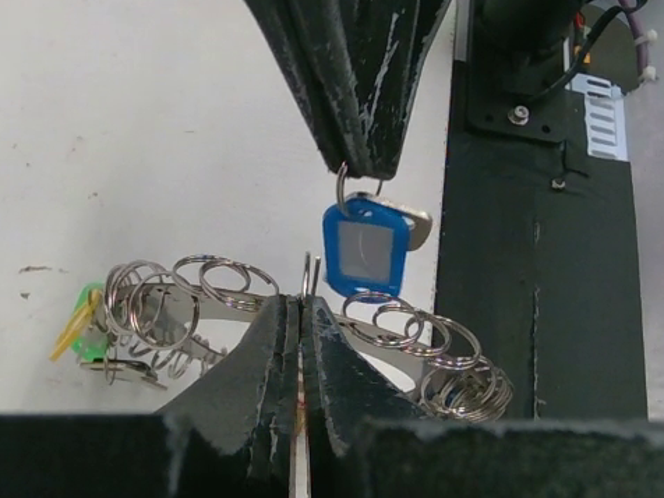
**Question:** What's the distance from my viewpoint to the blue-tagged key at (366, 251) (mm)?
**Answer:** It's about 160 mm away.

**Question:** depth from camera for the point at (589, 232)
I need it in mm.
**Answer:** The point at (589, 232) sits about 395 mm away.

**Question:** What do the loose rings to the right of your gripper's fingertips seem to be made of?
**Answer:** Shiny metal

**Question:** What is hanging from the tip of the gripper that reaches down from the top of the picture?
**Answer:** A key ring with a tag and key

**Question:** How far away does the point at (585, 214) sit from the point where this was shot (mm)?
**Answer:** Close to 399 mm.

**Question:** Determine the distance from the blue-tagged key at (366, 251) to the point at (632, 120). I need it in mm.
**Answer:** Somewhere around 361 mm.

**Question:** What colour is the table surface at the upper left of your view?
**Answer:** White

